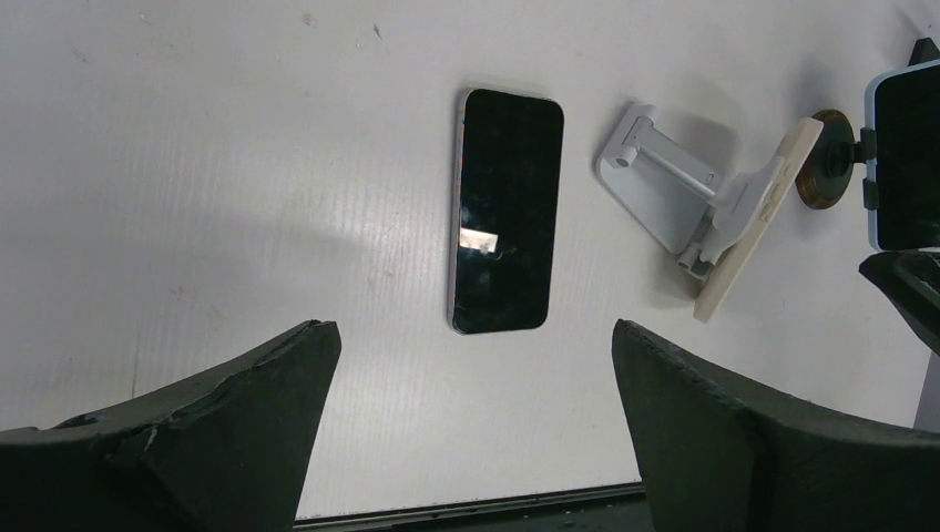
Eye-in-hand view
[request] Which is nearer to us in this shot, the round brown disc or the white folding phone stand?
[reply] The white folding phone stand.
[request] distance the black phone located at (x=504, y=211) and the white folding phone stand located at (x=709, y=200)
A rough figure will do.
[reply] 16 centimetres.
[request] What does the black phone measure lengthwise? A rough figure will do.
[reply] 14 centimetres.
